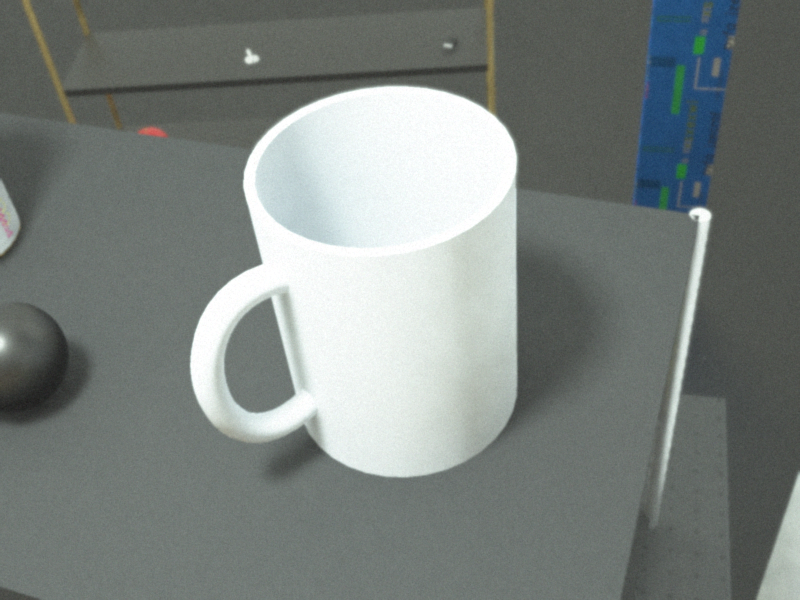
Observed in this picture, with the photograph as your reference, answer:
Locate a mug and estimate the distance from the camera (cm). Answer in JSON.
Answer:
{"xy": [380, 317], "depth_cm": 29.7}

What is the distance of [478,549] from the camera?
332 mm

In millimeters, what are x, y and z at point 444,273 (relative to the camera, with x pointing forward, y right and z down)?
(290, 13, -8)

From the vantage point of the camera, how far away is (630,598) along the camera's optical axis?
568mm

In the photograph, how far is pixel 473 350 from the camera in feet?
1.053

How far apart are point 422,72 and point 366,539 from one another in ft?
4.389

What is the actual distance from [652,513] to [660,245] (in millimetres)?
232

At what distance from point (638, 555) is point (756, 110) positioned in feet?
6.892

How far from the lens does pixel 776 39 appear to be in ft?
8.754

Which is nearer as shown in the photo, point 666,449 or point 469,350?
point 469,350

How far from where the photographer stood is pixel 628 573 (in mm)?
579

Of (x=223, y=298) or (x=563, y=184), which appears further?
(x=563, y=184)

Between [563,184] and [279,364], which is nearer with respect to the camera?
[279,364]

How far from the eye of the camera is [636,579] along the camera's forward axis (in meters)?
0.576

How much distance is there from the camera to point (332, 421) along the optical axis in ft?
1.133

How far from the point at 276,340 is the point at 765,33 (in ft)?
8.579

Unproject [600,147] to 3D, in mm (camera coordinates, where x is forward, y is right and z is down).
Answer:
(2405, 483, -367)

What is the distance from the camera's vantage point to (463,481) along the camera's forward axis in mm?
352
